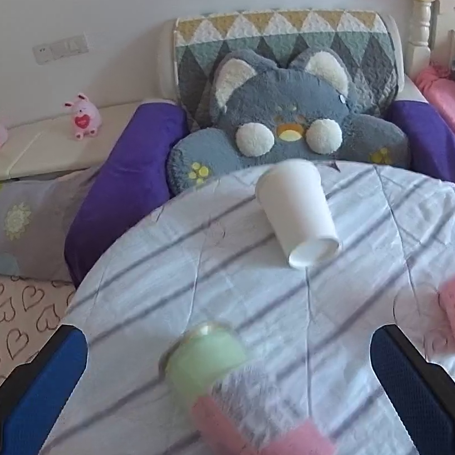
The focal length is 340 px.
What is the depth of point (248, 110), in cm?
85.4
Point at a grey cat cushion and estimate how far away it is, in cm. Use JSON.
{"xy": [269, 115], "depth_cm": 84.1}
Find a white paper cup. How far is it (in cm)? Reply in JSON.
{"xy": [290, 197], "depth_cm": 32.9}
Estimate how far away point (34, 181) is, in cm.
103.4
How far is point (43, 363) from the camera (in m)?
0.082
